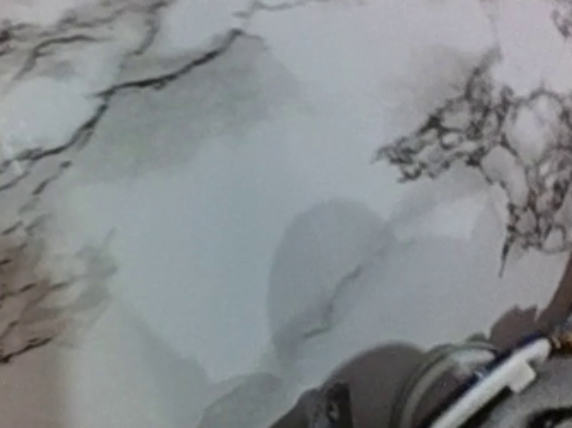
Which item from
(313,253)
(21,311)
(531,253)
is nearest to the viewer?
(21,311)

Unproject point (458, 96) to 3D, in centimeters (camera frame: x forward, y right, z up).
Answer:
(16.7, 5.2, 3.5)

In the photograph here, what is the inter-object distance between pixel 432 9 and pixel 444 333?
9.4cm

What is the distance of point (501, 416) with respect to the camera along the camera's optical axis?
111 millimetres

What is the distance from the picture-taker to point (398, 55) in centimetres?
15.5

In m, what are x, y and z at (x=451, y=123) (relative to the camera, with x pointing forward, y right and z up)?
(0.163, 0.048, 0.026)

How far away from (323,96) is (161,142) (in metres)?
0.044

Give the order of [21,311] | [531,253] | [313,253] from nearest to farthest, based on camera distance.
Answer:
[21,311] → [313,253] → [531,253]

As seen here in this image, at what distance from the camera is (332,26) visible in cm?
14.3

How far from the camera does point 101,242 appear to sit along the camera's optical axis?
0.106 metres

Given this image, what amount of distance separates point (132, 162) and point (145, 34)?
2.8 cm

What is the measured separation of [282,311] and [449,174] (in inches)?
2.62

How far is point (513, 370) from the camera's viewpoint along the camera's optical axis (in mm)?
115

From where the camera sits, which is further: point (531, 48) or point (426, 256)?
point (531, 48)

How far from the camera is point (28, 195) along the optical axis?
3.89 inches

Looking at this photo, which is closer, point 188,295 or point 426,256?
point 188,295

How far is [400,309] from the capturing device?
0.475ft

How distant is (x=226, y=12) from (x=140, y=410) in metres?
0.087

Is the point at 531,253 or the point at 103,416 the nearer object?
the point at 103,416

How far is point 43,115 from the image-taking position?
0.334 feet

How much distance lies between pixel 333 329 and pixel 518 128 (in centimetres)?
9.9

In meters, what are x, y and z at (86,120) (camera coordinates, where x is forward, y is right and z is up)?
(0.106, -0.038, 0.018)

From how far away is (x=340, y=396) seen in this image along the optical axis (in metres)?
0.131
